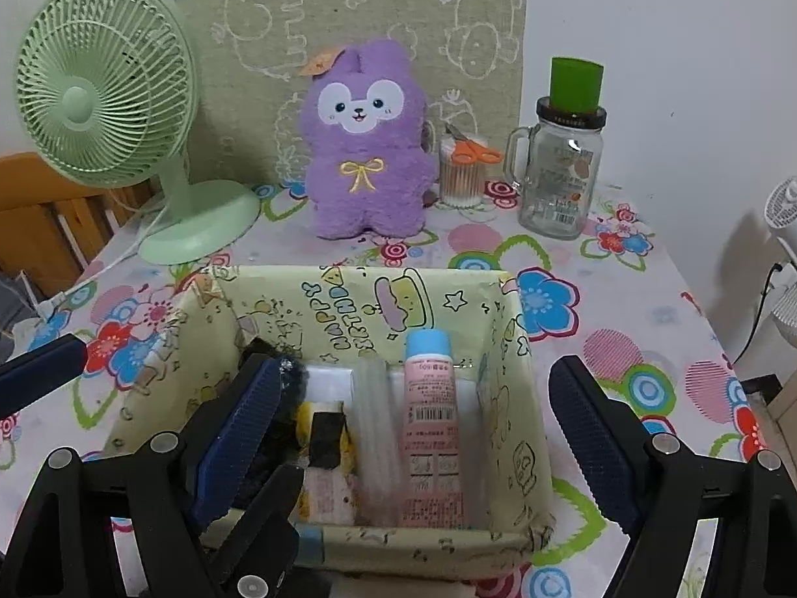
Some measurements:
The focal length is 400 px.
Which half of the photo could you skip when looking for the green lid, left or right?
Options: right | left
Answer: left
From the camera's view, a person staring at the blue cap seen at column 428, row 343 hears 'look at the green lid'. Which way do they turn, left or right?
Options: right | left
Answer: right
Suppose both were swapped for identical balls at the same spots. Which ball would appear tinier, the purple plush or the yellow cartoon tissue packet seen at column 323, row 433?
Options: the yellow cartoon tissue packet | the purple plush
Answer: the purple plush
